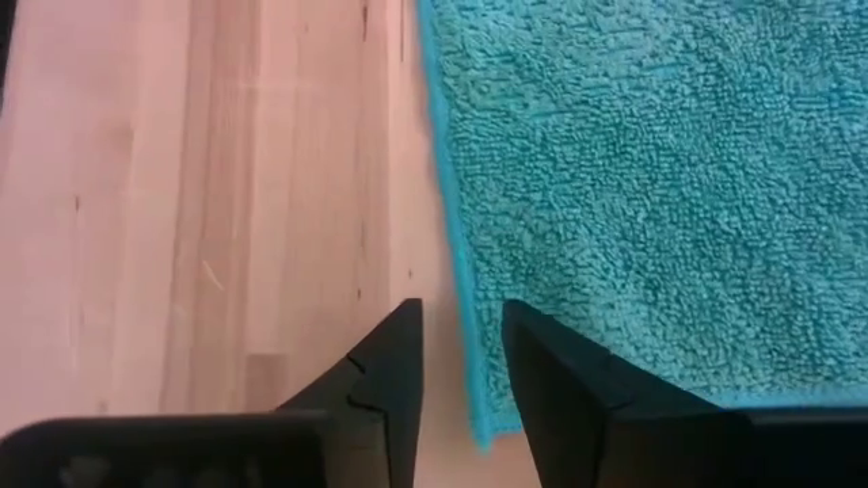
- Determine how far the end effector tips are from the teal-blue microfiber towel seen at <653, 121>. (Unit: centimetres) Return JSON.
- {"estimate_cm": 7.8}
